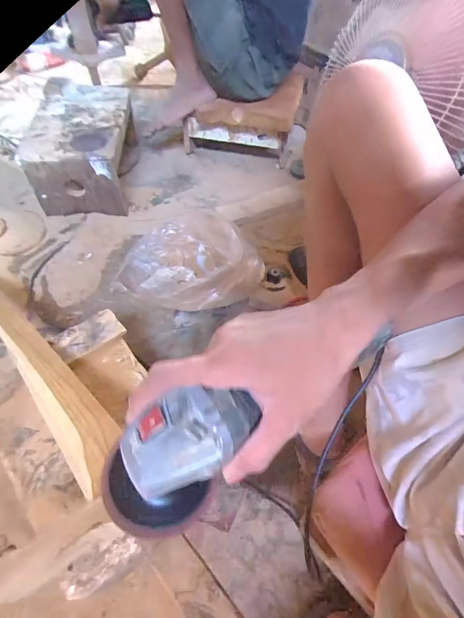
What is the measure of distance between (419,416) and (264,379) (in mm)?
221

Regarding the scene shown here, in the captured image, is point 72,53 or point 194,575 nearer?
point 194,575

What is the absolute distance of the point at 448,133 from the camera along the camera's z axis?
463 mm

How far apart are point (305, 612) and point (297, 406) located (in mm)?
451

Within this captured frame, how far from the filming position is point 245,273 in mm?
794

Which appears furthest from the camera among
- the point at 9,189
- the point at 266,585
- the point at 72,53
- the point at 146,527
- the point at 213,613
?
the point at 72,53

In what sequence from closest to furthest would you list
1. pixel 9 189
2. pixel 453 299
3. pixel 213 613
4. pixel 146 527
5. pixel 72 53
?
pixel 213 613 < pixel 146 527 < pixel 453 299 < pixel 9 189 < pixel 72 53

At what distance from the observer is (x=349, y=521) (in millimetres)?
384

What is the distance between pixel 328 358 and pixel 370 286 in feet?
0.23

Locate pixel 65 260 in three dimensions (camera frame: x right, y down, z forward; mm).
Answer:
(-411, -121, 843)

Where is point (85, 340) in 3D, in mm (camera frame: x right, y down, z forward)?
(-234, 51, 544)

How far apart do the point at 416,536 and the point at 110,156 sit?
90.8 cm

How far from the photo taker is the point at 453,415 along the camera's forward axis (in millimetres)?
330

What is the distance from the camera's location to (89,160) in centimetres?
82.3

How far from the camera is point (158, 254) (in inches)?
33.02

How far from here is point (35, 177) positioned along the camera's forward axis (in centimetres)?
83.8

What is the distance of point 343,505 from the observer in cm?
39.9

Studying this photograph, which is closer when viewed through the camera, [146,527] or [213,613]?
[213,613]

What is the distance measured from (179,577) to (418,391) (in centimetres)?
28.2

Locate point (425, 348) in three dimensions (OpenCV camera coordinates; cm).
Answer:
(20.5, 4.1, 36.1)

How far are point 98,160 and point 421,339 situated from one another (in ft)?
2.63

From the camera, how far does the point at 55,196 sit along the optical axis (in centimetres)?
89.0

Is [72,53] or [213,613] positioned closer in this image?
[213,613]
